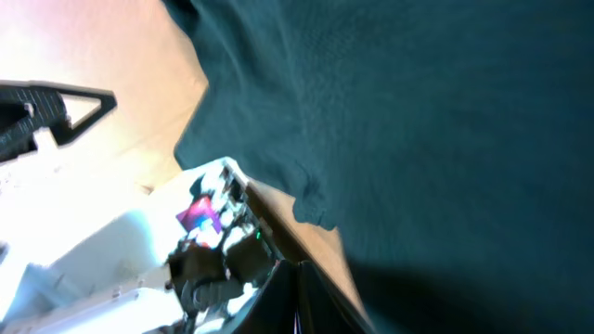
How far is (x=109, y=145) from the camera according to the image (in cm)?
83.7

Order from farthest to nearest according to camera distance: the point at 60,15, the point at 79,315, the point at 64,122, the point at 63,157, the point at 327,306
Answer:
1. the point at 63,157
2. the point at 60,15
3. the point at 79,315
4. the point at 64,122
5. the point at 327,306

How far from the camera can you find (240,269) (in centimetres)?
41.6

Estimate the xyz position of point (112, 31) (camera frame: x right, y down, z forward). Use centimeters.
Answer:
(-44.1, -32.7, 72.5)

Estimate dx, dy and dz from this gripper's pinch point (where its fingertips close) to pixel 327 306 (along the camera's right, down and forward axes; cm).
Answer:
(0.7, -0.5, -3.2)

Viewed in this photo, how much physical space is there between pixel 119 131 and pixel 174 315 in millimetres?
618

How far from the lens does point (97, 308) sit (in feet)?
1.201

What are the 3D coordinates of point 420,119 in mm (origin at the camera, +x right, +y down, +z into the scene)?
(31, -12, 74)

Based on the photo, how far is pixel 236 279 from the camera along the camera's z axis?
411mm

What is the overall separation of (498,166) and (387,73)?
0.034 m

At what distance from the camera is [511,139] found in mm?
60

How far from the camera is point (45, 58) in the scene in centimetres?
69.4

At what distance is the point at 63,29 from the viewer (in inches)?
26.97

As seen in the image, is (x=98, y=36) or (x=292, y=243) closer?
(x=292, y=243)

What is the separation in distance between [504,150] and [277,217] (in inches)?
14.95

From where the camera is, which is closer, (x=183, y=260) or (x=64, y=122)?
(x=64, y=122)

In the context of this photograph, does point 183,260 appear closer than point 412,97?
No

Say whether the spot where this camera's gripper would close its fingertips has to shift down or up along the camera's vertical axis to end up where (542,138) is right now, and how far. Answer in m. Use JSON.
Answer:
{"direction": "up", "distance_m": 0.040}

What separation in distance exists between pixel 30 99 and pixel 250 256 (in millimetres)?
301

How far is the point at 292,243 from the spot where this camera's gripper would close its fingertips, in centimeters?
30.5

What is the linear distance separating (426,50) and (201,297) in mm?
408

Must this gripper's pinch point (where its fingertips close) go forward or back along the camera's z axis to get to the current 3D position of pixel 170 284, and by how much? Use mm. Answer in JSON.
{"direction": "forward", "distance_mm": 287}

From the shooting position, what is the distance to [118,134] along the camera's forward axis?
2.740ft

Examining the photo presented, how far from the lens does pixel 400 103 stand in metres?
0.077

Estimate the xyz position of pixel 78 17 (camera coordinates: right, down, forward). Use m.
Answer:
(-0.498, -0.343, 0.687)

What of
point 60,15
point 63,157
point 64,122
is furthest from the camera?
point 63,157

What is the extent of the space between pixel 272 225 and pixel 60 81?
0.669m
